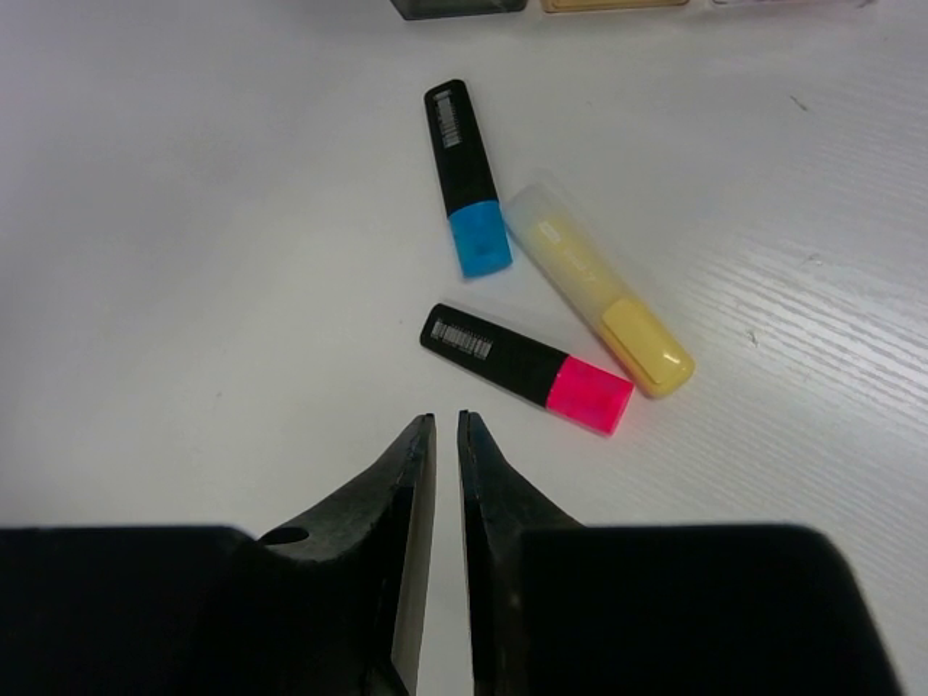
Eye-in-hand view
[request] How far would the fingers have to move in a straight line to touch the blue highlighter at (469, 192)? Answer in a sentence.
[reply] Measured from the fingertips, the blue highlighter at (469, 192) is 167 mm away.
